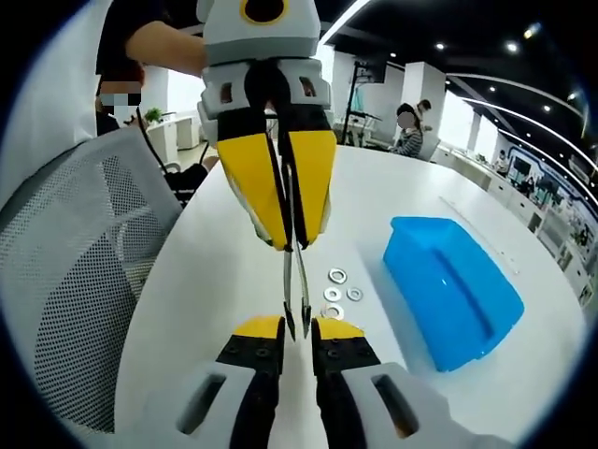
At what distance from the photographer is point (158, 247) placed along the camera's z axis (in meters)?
0.225

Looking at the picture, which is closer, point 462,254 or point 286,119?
point 286,119

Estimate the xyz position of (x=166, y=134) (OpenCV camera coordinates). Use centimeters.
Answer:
(-213.0, -150.1, 235.7)

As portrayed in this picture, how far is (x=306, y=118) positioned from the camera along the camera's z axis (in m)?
0.082

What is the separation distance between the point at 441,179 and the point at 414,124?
1544mm

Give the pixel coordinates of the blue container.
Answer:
[454, 290]

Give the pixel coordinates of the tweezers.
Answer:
(288, 281)

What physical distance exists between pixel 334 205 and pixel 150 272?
10.84 inches

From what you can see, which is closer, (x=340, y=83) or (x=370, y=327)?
(x=370, y=327)

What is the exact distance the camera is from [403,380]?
4.5cm

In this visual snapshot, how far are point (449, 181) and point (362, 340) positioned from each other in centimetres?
79.2

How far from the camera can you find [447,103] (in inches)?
125.53

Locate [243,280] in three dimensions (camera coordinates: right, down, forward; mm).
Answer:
(-53, 49, 176)

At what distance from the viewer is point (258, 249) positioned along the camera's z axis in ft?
0.700

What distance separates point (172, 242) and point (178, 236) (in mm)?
14

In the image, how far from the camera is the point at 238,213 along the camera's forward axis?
0.267m

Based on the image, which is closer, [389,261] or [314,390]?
[314,390]

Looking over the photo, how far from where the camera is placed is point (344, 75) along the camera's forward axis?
3296 mm

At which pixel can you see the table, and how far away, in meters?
(200, 281), 0.168 meters

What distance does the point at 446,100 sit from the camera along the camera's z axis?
314.8cm
